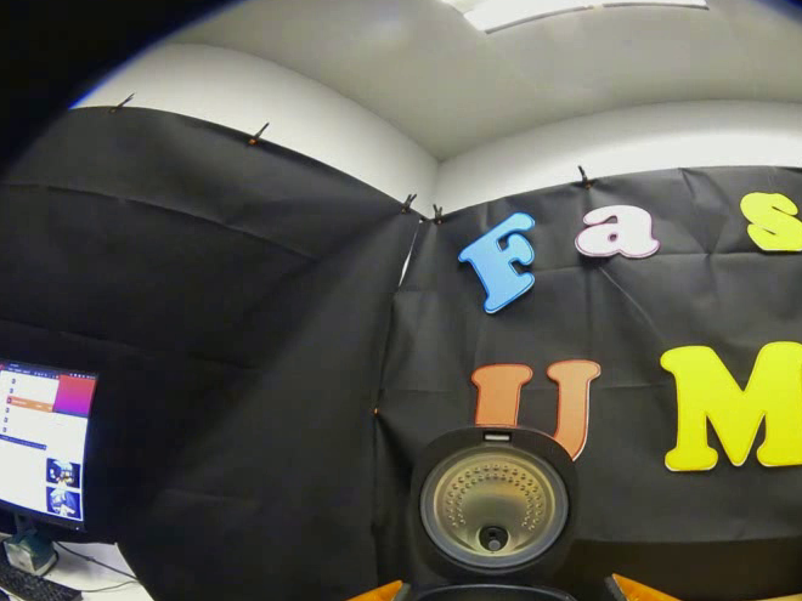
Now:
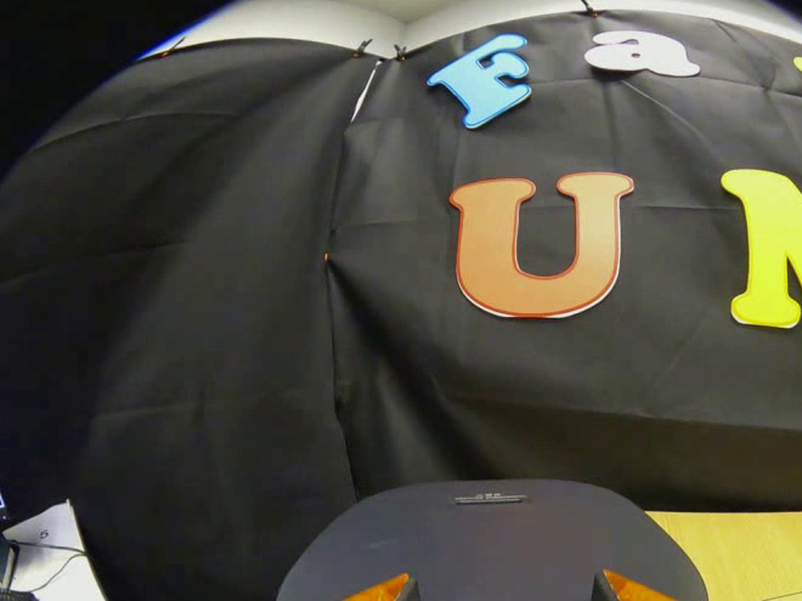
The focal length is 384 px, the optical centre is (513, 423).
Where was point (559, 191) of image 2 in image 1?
[548, 376]
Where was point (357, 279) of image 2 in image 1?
[397, 433]
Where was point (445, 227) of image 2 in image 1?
[466, 400]
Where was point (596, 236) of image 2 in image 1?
[571, 414]
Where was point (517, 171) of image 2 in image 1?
[520, 357]
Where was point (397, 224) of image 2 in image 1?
[430, 391]
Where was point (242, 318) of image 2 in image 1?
[306, 445]
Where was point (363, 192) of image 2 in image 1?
[405, 360]
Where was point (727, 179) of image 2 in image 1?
[664, 358]
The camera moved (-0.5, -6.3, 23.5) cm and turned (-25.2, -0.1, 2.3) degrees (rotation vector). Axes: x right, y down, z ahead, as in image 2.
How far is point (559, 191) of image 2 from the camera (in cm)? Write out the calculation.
Same point in image 1: (548, 376)
Lens distortion: too large to triangulate
Depth ≈ 52.7 cm
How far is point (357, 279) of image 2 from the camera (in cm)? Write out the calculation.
Same point in image 1: (397, 433)
Lens distortion: too large to triangulate
Depth ≈ 65.9 cm
